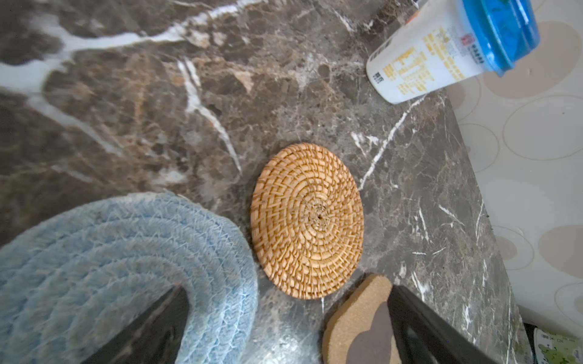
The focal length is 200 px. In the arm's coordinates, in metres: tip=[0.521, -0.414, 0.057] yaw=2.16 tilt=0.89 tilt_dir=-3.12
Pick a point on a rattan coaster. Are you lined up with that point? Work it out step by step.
Rattan coaster: pixel (306, 205)
Going straight down, the gripper lands at: (261, 285)
Error right in the picture ≈ 0.035 m
Error up in the picture ≈ 0.047 m
Picture right, in the arm's axes = (cos(yaw), sin(yaw)) = (cos(2.16), sin(2.16)) = (-0.556, 0.831)
Picture up, in the arm's axes = (-sin(yaw), cos(yaw)) = (-0.831, -0.556)
Move = error right × picture right + error up × picture up = 0.035 × (-0.556, 0.831) + 0.047 × (-0.831, -0.556) = (-0.059, 0.003) m
New position = tip + move = (0.521, -0.414) + (-0.059, 0.003) = (0.462, -0.411) m
Length of the move = √((-0.059)² + 0.003²) = 0.059 m
Lined up (within 0.02 m)? 0.059 ≥ 0.02, so no
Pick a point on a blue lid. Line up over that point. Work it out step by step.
Blue lid: pixel (502, 21)
Going straight down, the gripper lands at: (261, 285)
Error right in the picture ≈ 0.137 m
Error up in the picture ≈ 0.168 m
Picture right, in the arm's axes = (cos(yaw), sin(yaw)) = (cos(2.16), sin(2.16)) = (-0.556, 0.831)
Picture up, in the arm's axes = (-sin(yaw), cos(yaw)) = (-0.831, -0.556)
Move = error right × picture right + error up × picture up = 0.137 × (-0.556, 0.831) + 0.168 × (-0.831, -0.556) = (-0.216, 0.020) m
New position = tip + move = (0.521, -0.414) + (-0.216, 0.020) = (0.305, -0.394) m
Length of the move = √((-0.216)² + 0.020²) = 0.217 m
Lined up before moving (within 0.02 m)? 0.217 ≥ 0.02, so no
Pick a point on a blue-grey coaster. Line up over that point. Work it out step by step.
Blue-grey coaster: pixel (88, 268)
Going straight down, the gripper lands at: (261, 285)
Error right in the picture ≈ -0.077 m
Error up in the picture ≈ 0.014 m
Picture right, in the arm's axes = (cos(yaw), sin(yaw)) = (cos(2.16), sin(2.16)) = (-0.556, 0.831)
Picture up, in the arm's axes = (-sin(yaw), cos(yaw)) = (-0.831, -0.556)
Move = error right × picture right + error up × picture up = -0.077 × (-0.556, 0.831) + 0.014 × (-0.831, -0.556) = (0.031, -0.072) m
New position = tip + move = (0.521, -0.414) + (0.031, -0.072) = (0.552, -0.486) m
Length of the move = √(0.031² + (-0.072)²) = 0.078 m
Lined up before moving (within 0.02 m)? 0.078 ≥ 0.02, so no
